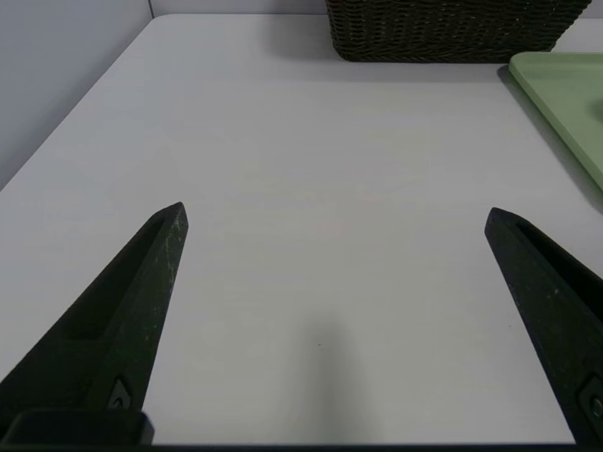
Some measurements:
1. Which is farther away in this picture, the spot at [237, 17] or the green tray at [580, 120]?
The spot at [237, 17]
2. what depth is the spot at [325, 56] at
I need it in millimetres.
453 mm
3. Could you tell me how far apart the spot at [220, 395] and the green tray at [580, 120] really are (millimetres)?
361 mm
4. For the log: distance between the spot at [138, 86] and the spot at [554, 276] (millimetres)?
409 mm
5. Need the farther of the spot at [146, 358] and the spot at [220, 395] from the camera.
The spot at [220, 395]
